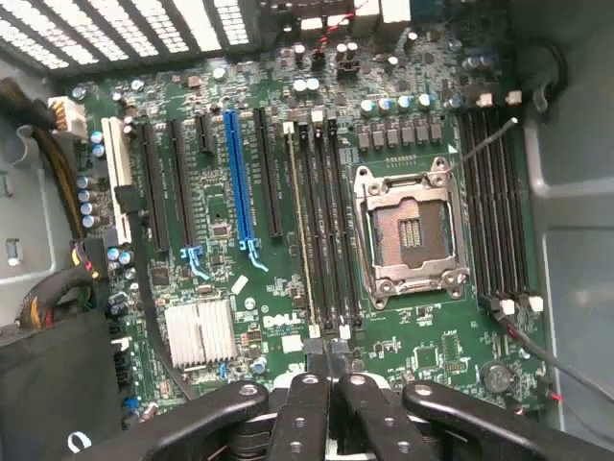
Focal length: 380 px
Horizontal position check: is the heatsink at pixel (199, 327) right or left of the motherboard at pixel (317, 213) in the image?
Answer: Left.
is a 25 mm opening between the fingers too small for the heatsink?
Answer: Yes.
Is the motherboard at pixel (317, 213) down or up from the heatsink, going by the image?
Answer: Up.
